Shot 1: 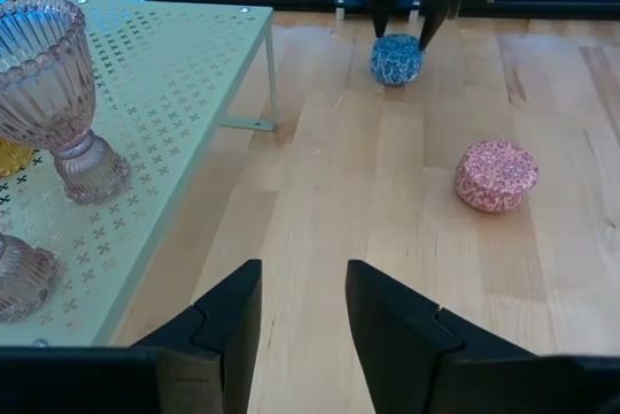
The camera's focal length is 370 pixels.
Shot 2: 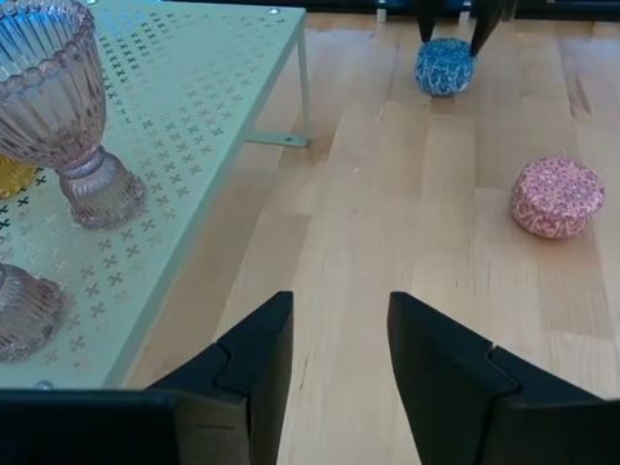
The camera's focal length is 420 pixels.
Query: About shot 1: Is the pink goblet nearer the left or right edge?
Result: Left
